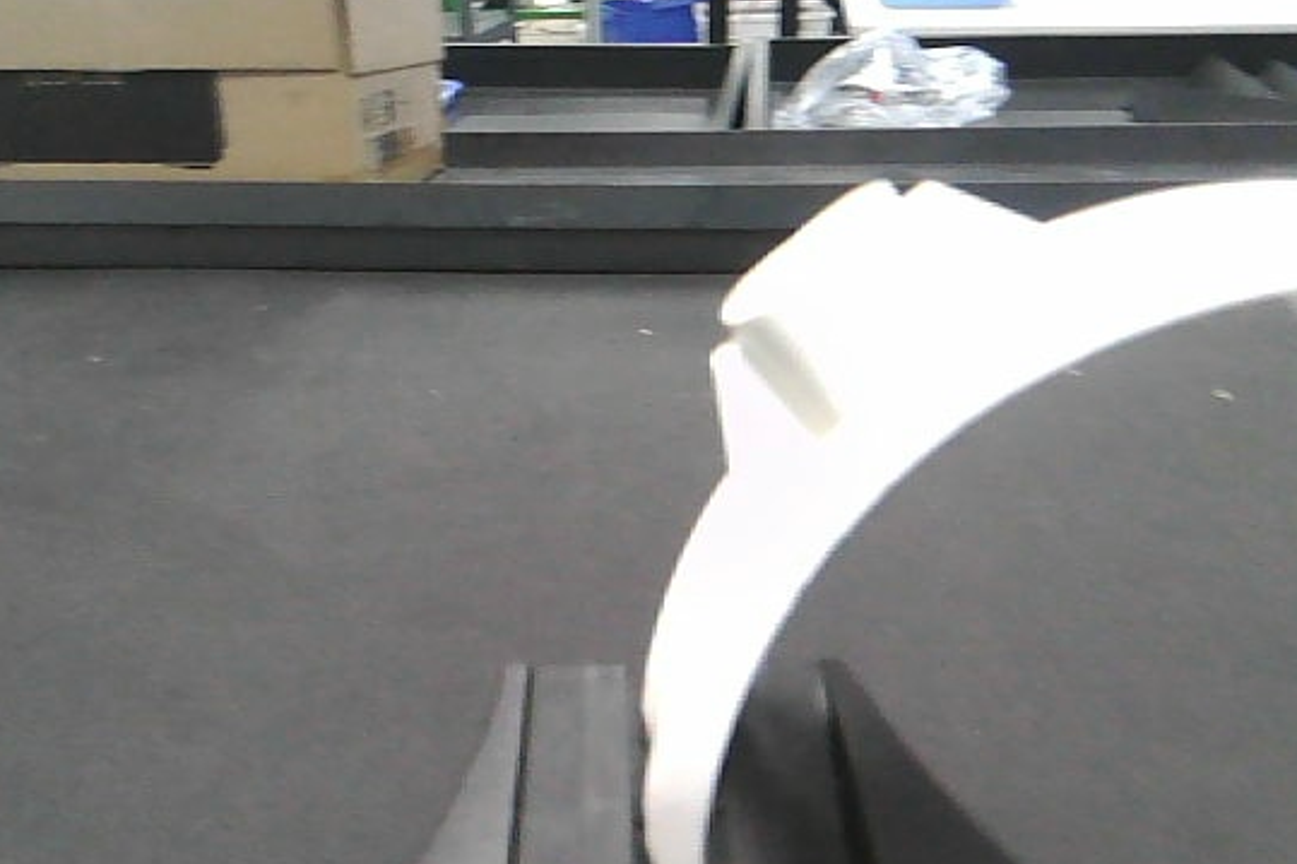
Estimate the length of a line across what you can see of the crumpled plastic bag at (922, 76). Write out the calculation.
Actual size ≈ 28.2 cm
Endpoints: (799, 79), (1003, 75)
Size in pixels = √((1003 - 799)² + (79 - 75)²) = 204 px
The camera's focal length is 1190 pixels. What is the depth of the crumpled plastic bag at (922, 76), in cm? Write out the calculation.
Depth = focal length × actual size / size in pixels = 1190 × 28.2 / 204 = 164.5 cm
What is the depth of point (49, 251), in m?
1.036
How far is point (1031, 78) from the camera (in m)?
1.879
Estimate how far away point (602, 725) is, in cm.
10.0
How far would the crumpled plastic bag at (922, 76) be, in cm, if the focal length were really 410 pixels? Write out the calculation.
Depth = focal length × actual size / size in pixels = 410 × 28.2 / 204 = 56.7 cm
